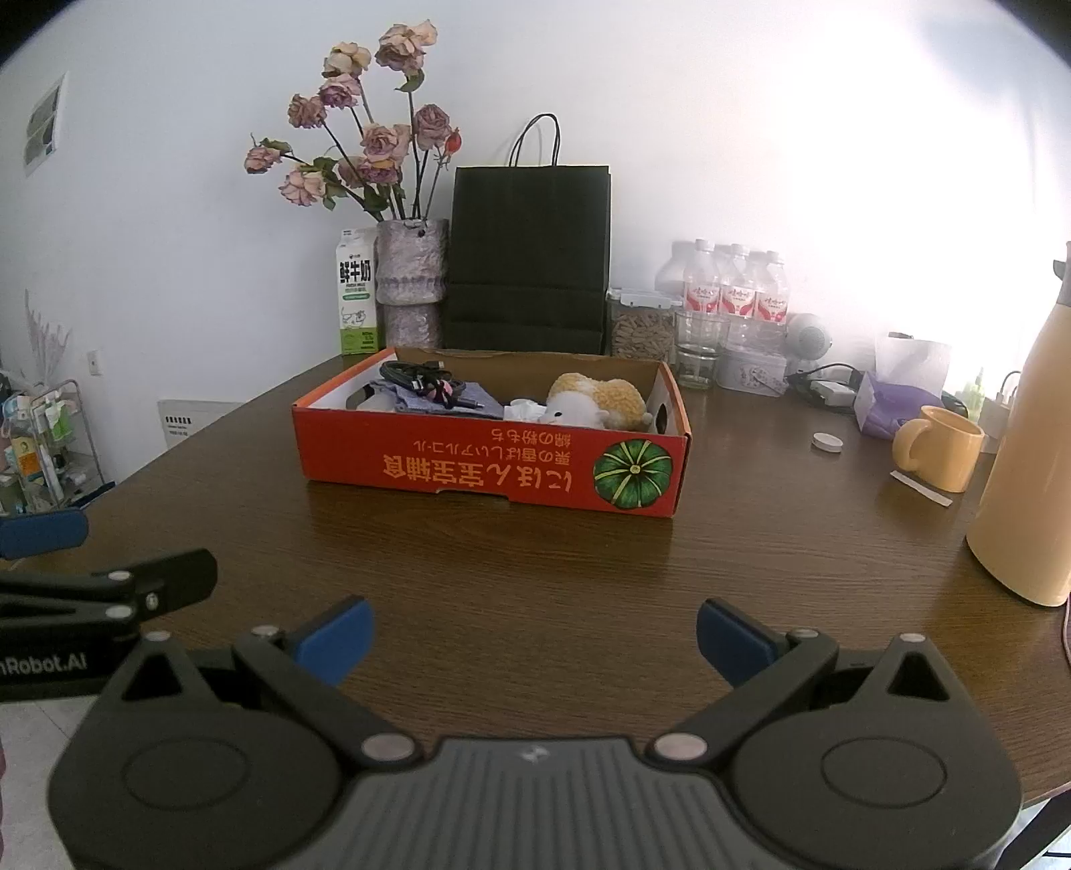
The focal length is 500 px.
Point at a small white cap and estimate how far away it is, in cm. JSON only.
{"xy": [827, 442], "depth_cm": 53.5}
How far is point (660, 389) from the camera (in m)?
0.525
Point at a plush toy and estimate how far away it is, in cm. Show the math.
Location: (567, 409)
Opposite edges: (547, 406), (607, 411)
Apparent size = √((607 − 547)² + (411 − 406)²) = 60 px
Physical size ≈ 5.9 cm
Distance from the camera = focal length × physical size ÷ apparent size = 500 × 5.9 ÷ 60 = 49.2 cm
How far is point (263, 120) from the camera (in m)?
0.755
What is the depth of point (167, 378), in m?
1.113
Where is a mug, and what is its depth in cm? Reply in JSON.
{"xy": [938, 445], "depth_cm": 44.4}
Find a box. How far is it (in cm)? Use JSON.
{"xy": [533, 463], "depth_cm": 38.1}
